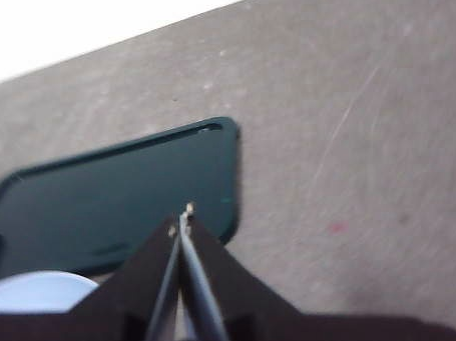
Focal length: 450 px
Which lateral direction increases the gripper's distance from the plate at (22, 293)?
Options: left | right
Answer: right
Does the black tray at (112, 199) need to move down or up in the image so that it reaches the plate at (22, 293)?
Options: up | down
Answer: down
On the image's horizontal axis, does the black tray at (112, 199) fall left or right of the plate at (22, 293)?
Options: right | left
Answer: right
